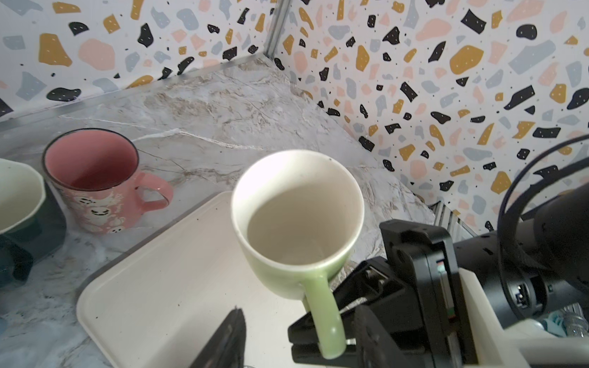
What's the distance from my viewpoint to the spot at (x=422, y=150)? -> The depth is 717 millimeters.
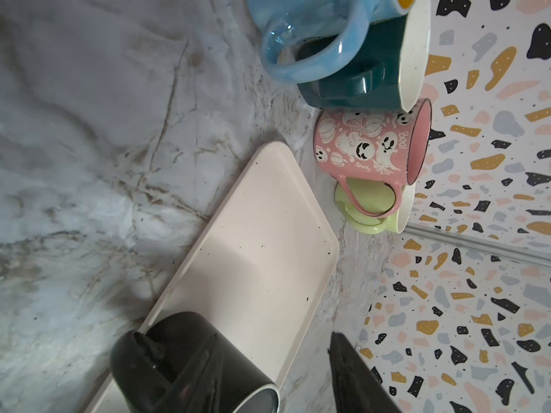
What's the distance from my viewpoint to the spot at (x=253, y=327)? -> The depth is 289 millimeters.
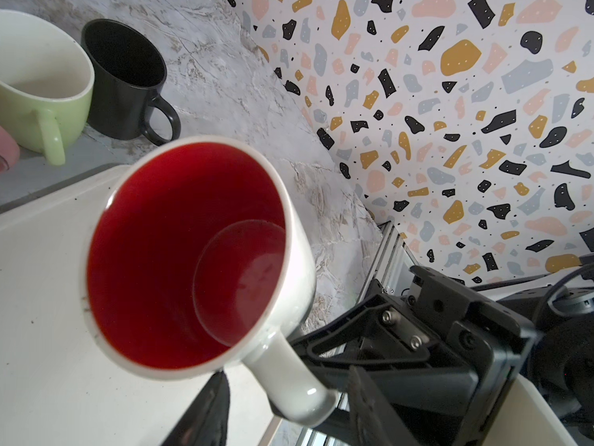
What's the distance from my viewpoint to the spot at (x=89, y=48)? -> The depth is 284 millimeters.
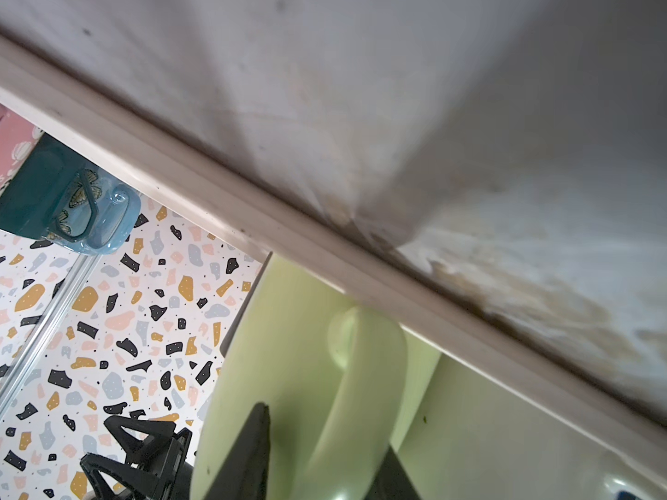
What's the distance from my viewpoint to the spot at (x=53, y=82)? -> The depth is 86 millimeters.
